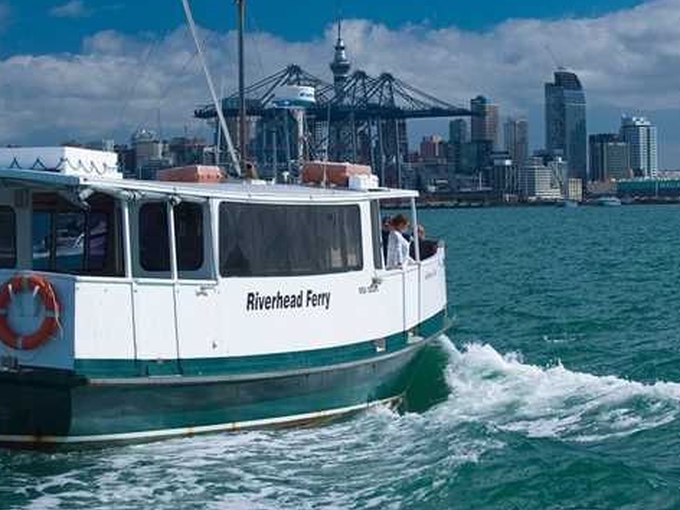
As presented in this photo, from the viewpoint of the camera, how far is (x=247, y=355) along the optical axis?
1427cm

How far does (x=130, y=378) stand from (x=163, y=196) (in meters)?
2.24

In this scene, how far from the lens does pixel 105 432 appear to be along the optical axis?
12925mm

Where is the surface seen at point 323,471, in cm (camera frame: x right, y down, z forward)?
(-18, 248, 1291)

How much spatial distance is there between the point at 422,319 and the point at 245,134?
15.5 feet

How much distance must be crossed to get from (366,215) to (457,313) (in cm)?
1606

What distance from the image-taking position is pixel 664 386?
1752 centimetres

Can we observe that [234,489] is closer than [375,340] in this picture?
Yes

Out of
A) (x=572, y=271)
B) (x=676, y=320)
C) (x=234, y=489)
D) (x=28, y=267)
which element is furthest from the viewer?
(x=572, y=271)

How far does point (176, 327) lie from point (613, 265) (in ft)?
124

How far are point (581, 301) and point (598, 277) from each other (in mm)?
9467

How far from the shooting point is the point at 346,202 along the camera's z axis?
1616cm

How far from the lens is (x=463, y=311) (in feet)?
106

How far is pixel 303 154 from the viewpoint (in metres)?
22.4

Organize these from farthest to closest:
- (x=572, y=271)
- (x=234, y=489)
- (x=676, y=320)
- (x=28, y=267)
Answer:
(x=572, y=271) → (x=676, y=320) → (x=28, y=267) → (x=234, y=489)

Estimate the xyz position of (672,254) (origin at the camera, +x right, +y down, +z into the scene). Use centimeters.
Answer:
(1672, -3, 5559)

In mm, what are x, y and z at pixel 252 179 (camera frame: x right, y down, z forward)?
(-1397, -1219, 18091)

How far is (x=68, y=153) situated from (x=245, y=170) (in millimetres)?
5364

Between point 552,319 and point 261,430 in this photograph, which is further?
point 552,319

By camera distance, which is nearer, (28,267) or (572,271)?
(28,267)

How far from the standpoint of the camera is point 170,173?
15838 mm

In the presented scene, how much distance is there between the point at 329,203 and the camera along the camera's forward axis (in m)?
15.8

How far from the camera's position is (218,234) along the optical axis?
1423 centimetres
